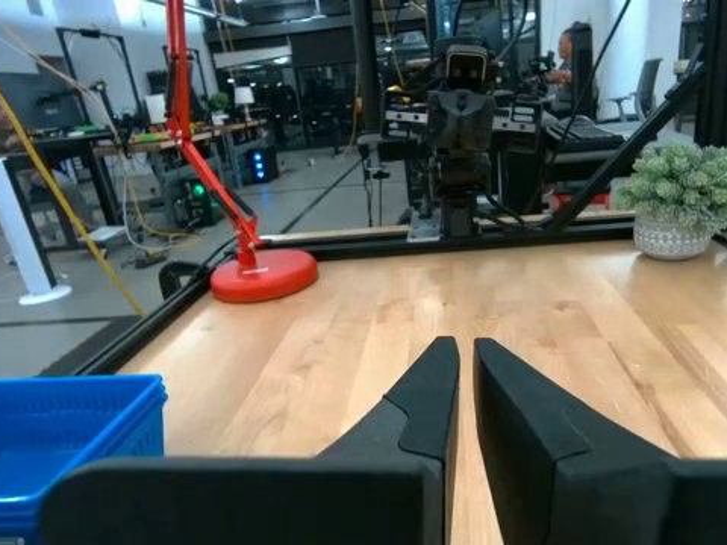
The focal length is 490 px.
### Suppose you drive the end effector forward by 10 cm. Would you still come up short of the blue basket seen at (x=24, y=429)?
yes

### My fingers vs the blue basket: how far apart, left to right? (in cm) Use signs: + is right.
-29.4

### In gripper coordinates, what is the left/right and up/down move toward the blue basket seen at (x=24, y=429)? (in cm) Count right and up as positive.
[-29.4, -16.7]

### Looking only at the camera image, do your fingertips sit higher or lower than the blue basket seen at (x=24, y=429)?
higher

